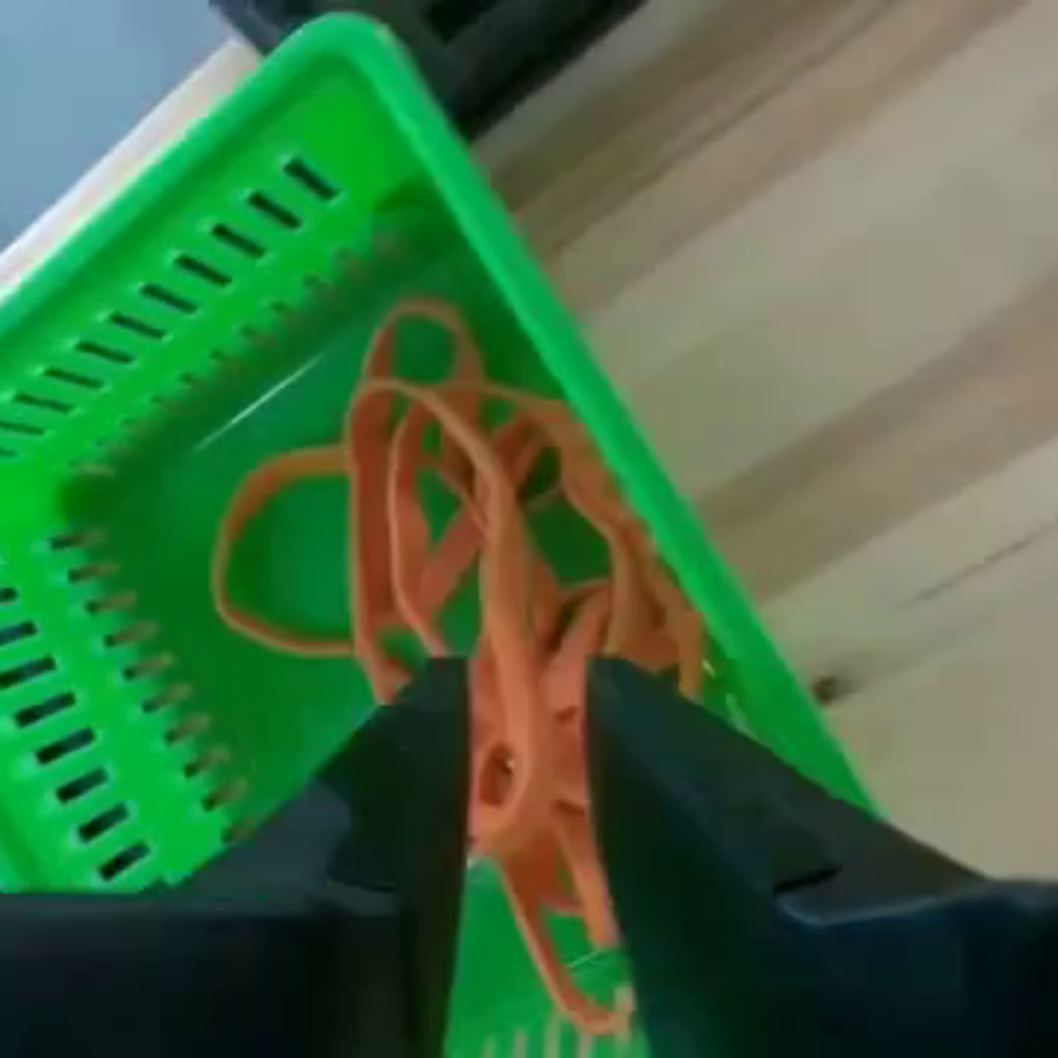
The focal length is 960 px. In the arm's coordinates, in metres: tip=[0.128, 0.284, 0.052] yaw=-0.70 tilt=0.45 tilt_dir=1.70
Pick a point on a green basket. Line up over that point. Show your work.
Green basket: at (22, 495)
Going straight down, the gripper lands at: (610, 643)
Offset right in the image ≈ -0.102 m
Offset up in the image ≈ 0.024 m
Image right, in the arm's axes = (cos(yaw), sin(yaw)) = (cos(-0.70), sin(-0.70)) = (0.765, -0.644)
Image up, in the arm's axes = (-sin(yaw), cos(yaw)) = (0.644, 0.765)
Move = offset right · image right + offset up · image up = -0.102 · (0.765, -0.644) + 0.024 · (0.644, 0.765) = (-0.063, 0.084) m
New position = tip + move = (0.128, 0.284) + (-0.063, 0.084) = (0.065, 0.368) m
Length of the move = √((-0.063)² + 0.084²) = 0.105 m
Already lined up (within 0.02 m)? 0.105 ≥ 0.02, so no
